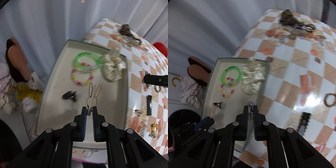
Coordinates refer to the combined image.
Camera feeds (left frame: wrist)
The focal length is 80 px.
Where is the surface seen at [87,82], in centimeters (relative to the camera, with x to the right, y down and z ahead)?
(1.0, -0.3, 21.7)

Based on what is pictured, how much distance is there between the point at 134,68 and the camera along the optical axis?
0.277 m

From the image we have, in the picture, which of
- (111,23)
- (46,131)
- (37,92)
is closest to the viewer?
(46,131)

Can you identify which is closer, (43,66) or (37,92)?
(43,66)

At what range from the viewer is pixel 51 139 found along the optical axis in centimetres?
5.8

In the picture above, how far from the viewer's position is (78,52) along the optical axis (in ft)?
0.847

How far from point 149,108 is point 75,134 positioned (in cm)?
30.2

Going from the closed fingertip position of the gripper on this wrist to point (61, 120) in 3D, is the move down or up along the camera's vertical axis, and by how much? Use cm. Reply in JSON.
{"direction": "down", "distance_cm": 4.9}

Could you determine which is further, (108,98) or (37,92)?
(37,92)

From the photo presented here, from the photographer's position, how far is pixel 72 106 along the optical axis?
0.194m

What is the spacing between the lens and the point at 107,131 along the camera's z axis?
6.7cm

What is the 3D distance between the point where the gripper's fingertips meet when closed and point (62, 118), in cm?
9.3

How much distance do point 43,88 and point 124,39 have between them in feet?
2.422

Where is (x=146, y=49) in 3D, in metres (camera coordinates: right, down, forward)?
(0.403, -0.236, 0.365)

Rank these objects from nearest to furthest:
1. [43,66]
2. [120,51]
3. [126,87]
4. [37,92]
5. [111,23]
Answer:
1. [126,87]
2. [120,51]
3. [111,23]
4. [43,66]
5. [37,92]

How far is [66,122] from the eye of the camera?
0.585 ft

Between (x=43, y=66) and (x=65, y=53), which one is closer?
(x=65, y=53)

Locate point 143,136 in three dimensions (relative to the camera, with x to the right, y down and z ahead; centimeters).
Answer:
(21.3, 18.9, 17.8)

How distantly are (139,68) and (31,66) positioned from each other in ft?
2.342

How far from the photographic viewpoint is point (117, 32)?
364 millimetres

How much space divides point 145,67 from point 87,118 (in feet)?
1.137

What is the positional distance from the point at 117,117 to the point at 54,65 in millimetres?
224

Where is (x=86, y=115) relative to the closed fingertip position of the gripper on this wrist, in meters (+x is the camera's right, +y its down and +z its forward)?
(-0.006, 0.001, -0.026)

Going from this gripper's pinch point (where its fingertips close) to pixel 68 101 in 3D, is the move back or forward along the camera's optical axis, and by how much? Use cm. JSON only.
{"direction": "forward", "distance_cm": 6.8}

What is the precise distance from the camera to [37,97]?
639 mm

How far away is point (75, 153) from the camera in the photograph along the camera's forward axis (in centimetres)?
15.2

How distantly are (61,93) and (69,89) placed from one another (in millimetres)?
26
